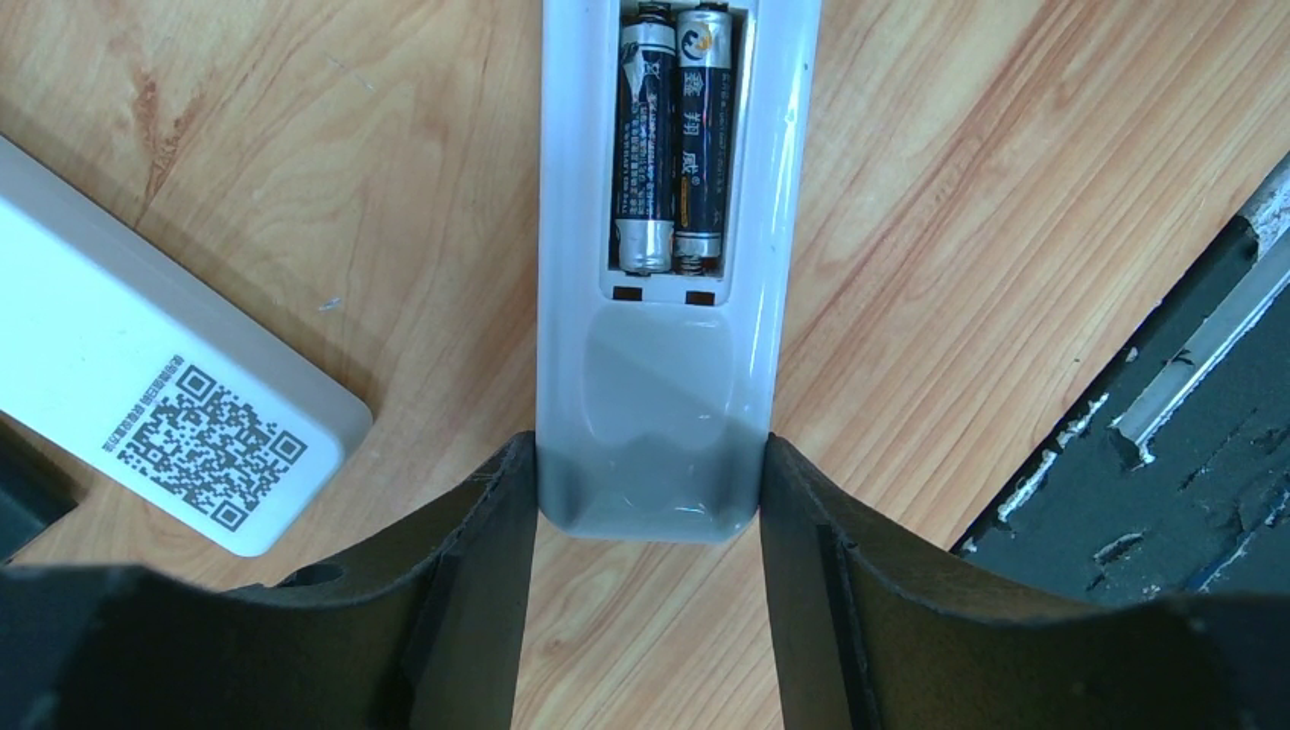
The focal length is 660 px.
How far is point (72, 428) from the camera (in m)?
0.121
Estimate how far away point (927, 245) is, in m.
0.147
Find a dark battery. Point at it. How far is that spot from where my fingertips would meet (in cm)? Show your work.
Where the fingertips would meet: pixel (650, 448), depth ≈ 14.9 cm
Dark battery: pixel (647, 44), depth ≈ 11.2 cm
Forward = object depth − fingertip depth = 11.2 − 14.9 = -3.7 cm
Right of the fingertips ≈ 0.0 cm
Down from the fingertips ≈ -7.3 cm
Total distance = √(forward² + right² + down²) = √((-3.7)² + 0.0² + (-7.3)²) = 8.2 cm
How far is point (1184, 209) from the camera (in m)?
0.150
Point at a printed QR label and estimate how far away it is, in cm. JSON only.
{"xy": [195, 440], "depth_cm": 12.4}
